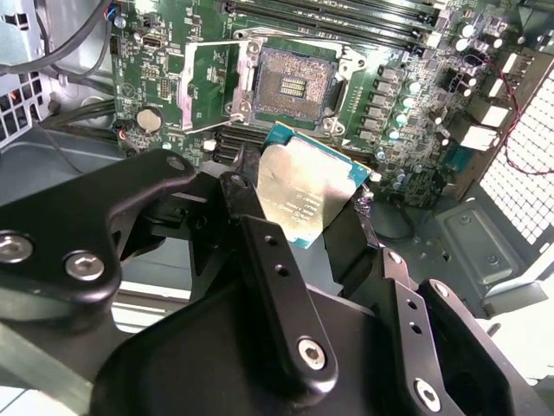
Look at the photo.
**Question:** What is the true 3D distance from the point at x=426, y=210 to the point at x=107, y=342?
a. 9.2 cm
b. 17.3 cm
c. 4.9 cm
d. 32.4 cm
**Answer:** d. 32.4 cm

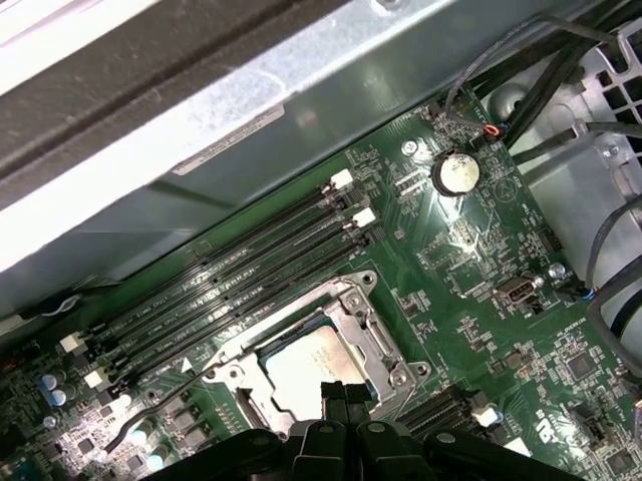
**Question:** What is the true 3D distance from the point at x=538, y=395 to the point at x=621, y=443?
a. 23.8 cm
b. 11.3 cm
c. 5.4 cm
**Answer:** c. 5.4 cm

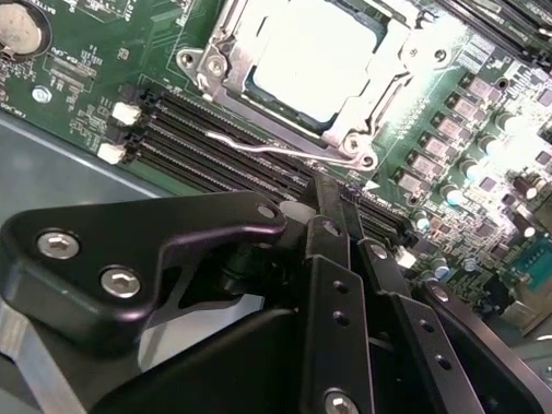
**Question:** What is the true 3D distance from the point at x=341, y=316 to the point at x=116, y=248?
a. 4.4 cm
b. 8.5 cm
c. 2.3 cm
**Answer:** a. 4.4 cm

